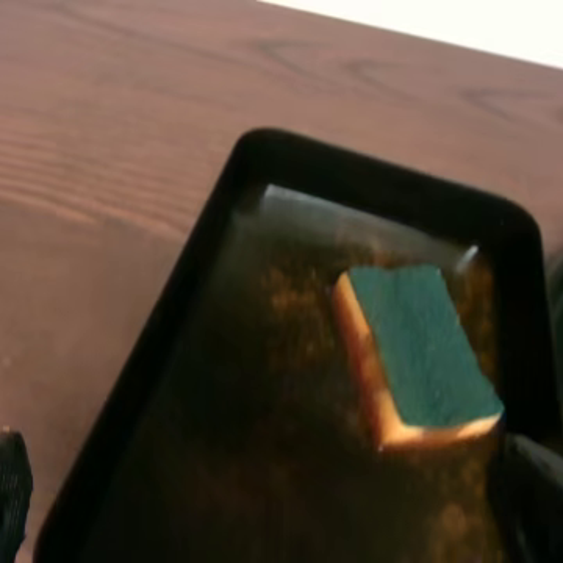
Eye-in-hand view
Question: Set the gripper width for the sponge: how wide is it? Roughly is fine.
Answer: 6 cm, roughly.

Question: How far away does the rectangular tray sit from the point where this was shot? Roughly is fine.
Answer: Approximately 22 cm.

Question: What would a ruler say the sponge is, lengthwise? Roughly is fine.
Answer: Around 9 cm, longest side.

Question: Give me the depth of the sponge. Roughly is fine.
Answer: The sponge sits about 23 cm away.

